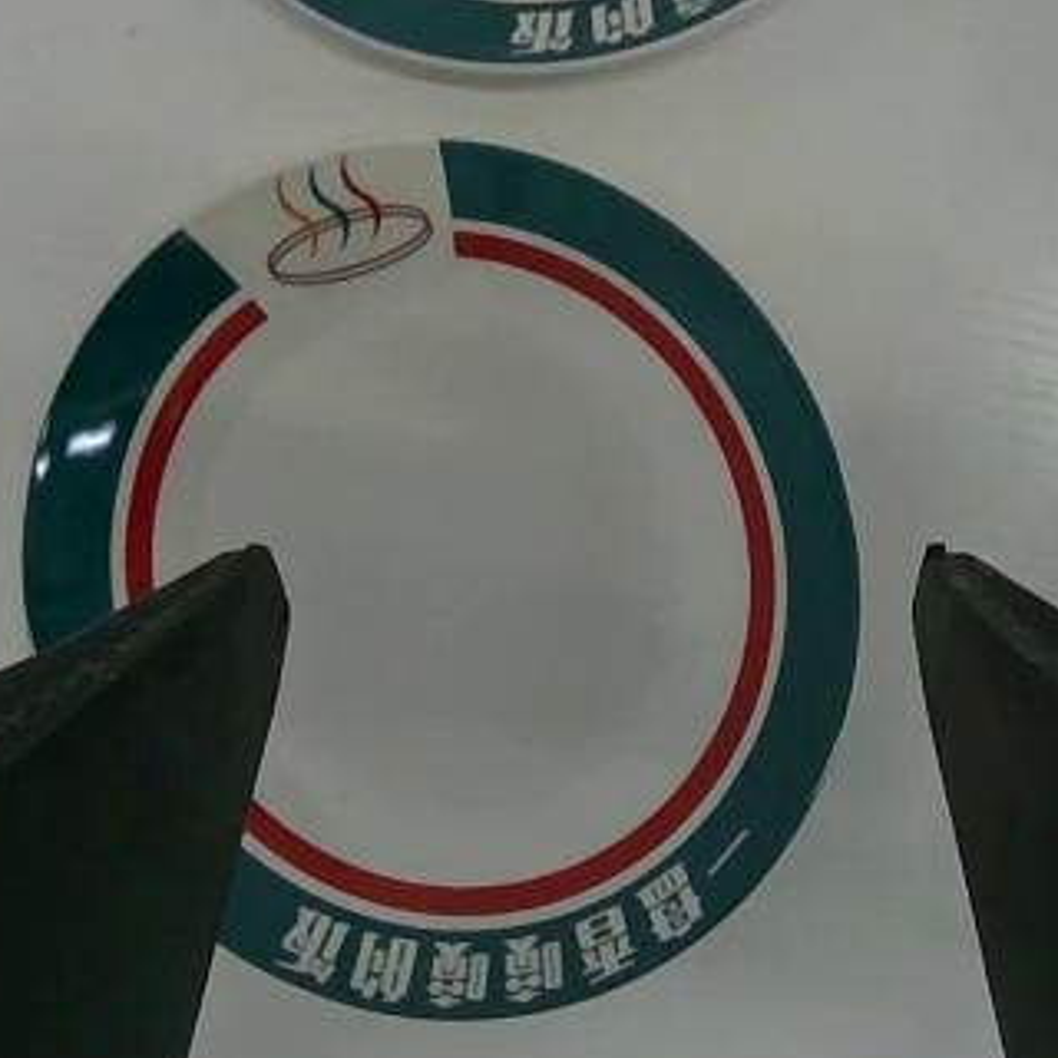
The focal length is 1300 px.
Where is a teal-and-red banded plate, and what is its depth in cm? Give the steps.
Pixel: (457, 656)
Endpoints: (226, 204), (693, 941)
Size in pixels = √((693 - 226)² + (941 - 204)²) = 873 px
Actual size ≈ 20.9 cm
Distance from the camera = focal length · actual size / size in pixels = 1300 · 20.9 / 873 = 31.1 cm
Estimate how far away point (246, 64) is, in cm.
31.7
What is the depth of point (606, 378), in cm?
30.1
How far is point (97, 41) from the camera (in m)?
0.324
